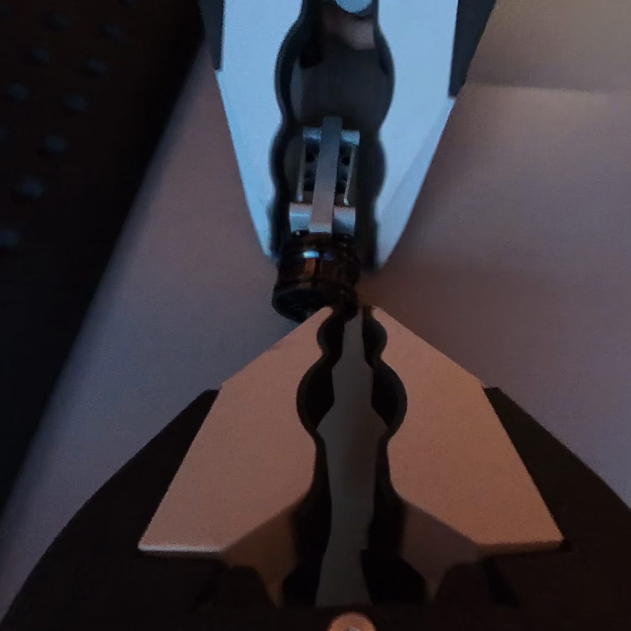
camera to the surface at 545,239 distance pls
(in mm)
=> I'd say 180 millimeters.
What distance separates the surface at 307,266 from the surface at 545,239 in mm?
=> The distance is about 109 millimeters.
Work out whether the surface at 351,436 or the surface at 204,301 is the more distant one.
=> Probably the surface at 204,301.
Where along the depth axis is the surface at 307,266, counting from the camera in mm?
=> 146 millimeters.
Depth-wise, how much farther is the surface at 339,153 than the surface at 371,471 in mm?
=> I'd say 35 millimeters.
What's the distance from my viewpoint to the surface at 198,317 in mm?
=> Depth: 172 millimeters.
